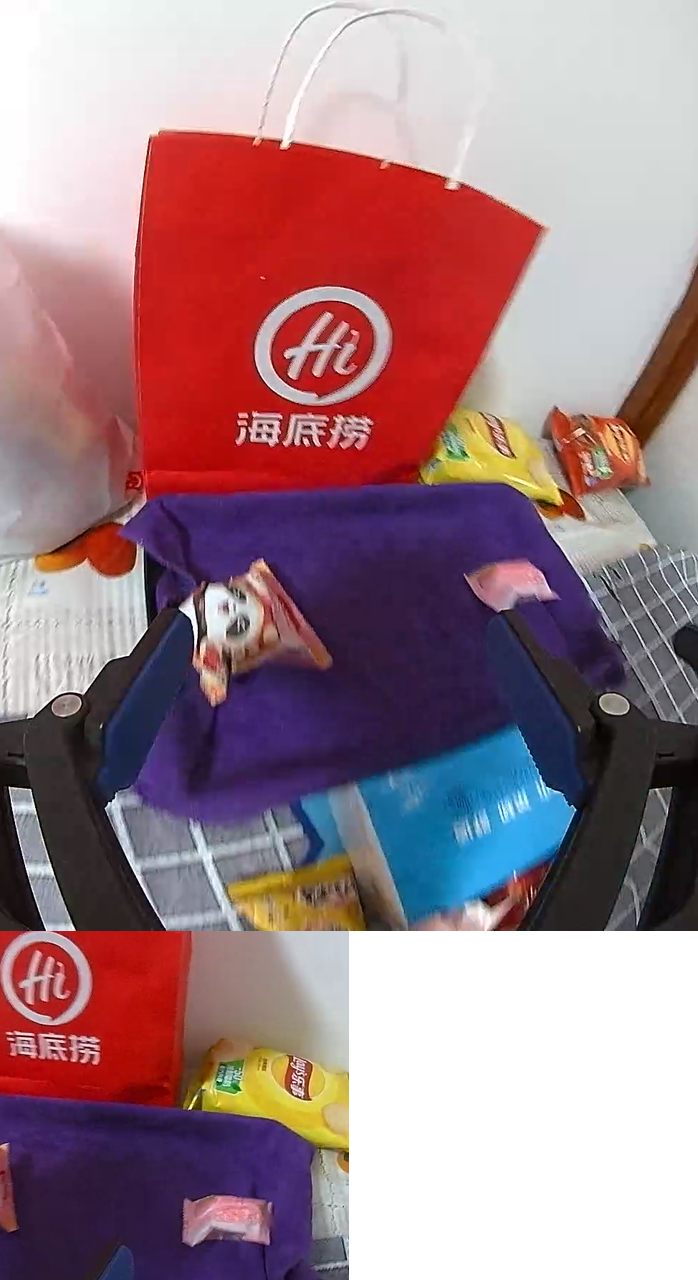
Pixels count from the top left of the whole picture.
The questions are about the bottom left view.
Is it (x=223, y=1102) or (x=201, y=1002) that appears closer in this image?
(x=223, y=1102)

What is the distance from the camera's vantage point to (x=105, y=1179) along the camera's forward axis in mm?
329

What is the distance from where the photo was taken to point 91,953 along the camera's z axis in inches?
10.49

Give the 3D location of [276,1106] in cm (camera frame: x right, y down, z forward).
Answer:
(9.6, 0.1, 35.8)

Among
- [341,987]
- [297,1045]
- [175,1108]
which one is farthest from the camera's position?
[297,1045]

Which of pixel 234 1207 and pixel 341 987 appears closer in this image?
pixel 234 1207

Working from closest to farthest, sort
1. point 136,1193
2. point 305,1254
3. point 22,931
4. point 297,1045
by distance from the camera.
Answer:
point 305,1254 → point 22,931 → point 136,1193 → point 297,1045

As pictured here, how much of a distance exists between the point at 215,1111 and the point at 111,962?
16.8cm

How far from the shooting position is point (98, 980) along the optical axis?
282 millimetres

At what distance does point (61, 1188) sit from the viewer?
0.32 metres

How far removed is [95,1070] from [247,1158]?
15.7 centimetres

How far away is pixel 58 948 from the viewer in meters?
0.27

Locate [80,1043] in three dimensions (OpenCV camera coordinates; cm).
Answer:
(-8.3, -5.3, 32.3)

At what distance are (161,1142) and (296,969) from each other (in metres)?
0.23

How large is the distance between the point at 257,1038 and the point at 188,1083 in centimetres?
9.7

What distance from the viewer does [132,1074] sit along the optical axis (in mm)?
334

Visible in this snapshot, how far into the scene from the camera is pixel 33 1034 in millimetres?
323

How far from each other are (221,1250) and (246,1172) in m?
0.08

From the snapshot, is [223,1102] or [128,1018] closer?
[128,1018]

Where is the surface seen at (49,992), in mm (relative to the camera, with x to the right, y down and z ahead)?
(-104, -92, 294)

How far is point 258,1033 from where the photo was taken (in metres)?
0.43

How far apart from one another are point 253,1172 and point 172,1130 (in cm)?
8.3

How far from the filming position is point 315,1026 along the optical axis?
41.5 cm
